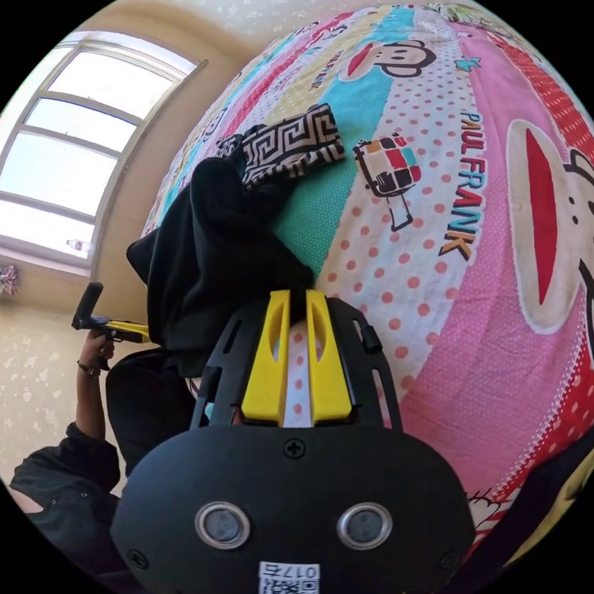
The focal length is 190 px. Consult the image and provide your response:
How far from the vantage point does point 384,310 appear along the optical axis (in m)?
0.12

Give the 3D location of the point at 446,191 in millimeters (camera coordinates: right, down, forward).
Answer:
(112, -78, 107)

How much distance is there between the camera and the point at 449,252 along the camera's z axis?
0.10m

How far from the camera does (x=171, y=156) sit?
3.027 feet

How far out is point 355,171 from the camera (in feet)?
0.50

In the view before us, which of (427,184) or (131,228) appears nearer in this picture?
(427,184)

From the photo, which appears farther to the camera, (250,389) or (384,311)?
(384,311)

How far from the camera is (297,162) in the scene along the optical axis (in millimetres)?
161

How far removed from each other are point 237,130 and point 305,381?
1.582 feet

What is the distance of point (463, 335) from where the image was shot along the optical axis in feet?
0.28

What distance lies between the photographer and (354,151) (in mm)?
156

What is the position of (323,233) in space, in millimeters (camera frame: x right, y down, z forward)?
(23, -55, 162)

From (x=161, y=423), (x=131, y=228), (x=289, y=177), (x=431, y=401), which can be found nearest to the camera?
(x=431, y=401)

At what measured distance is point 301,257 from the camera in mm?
170

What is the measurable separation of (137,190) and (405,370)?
1.54 m

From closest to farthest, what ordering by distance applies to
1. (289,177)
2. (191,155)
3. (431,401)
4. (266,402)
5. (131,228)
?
(266,402)
(431,401)
(289,177)
(191,155)
(131,228)

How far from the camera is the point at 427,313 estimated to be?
4.12 inches

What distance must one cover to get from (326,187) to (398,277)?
0.11m

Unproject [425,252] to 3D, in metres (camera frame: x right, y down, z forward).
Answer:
(0.087, -0.030, 0.113)

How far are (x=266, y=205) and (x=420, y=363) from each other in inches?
7.45

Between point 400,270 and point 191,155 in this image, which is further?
point 191,155

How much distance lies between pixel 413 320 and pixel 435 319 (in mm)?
14

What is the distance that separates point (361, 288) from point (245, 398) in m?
0.11
